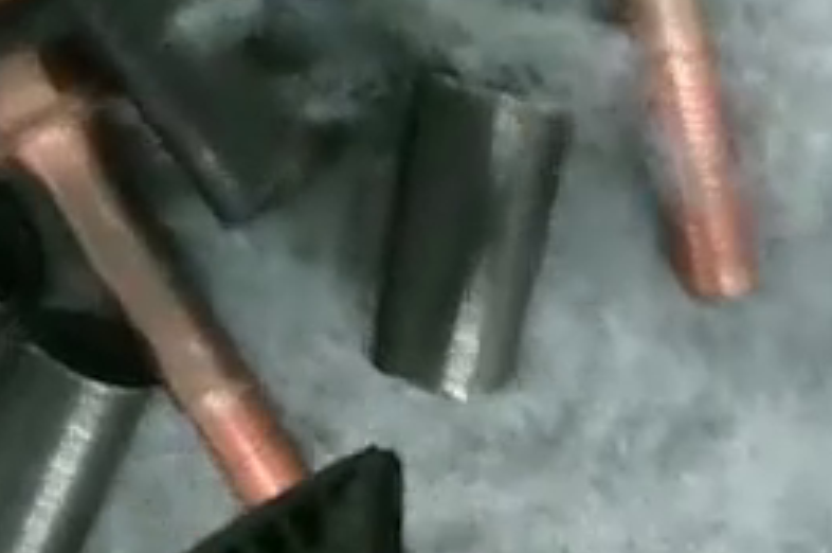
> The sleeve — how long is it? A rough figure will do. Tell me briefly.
3 cm end to end.
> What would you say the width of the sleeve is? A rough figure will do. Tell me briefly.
roughly 2 cm
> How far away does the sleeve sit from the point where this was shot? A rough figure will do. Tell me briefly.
Looks like 15 cm.
